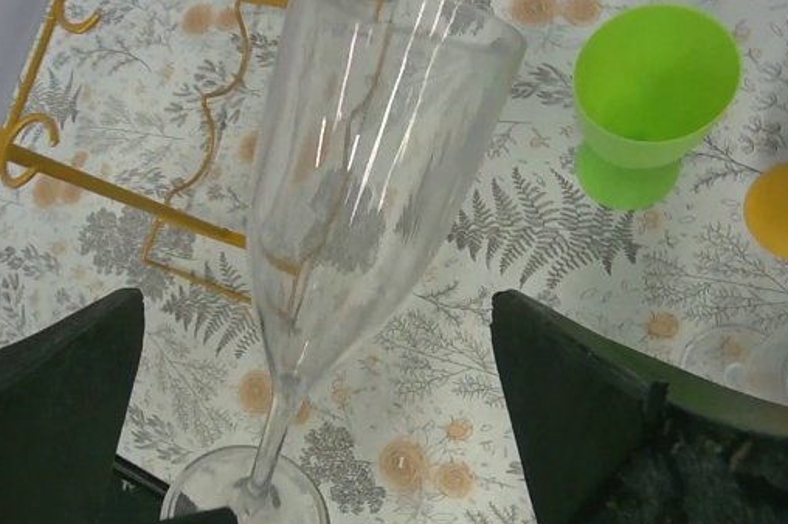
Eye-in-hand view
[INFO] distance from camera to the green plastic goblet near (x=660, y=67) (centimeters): 38
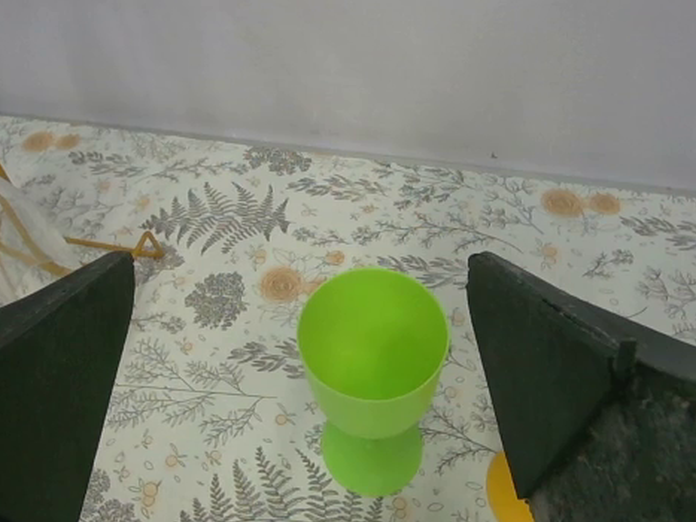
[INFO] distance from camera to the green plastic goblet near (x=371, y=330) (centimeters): 37
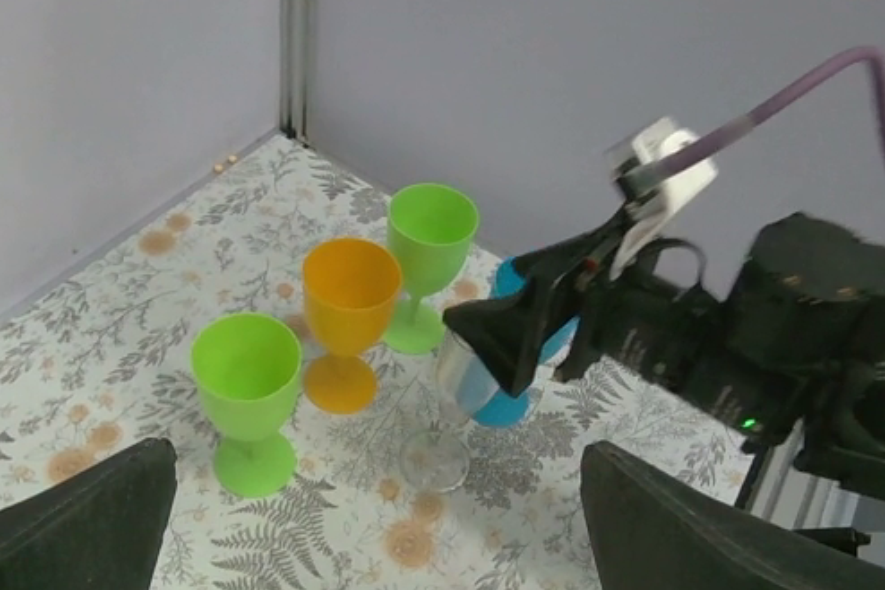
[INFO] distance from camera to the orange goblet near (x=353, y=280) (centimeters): 64
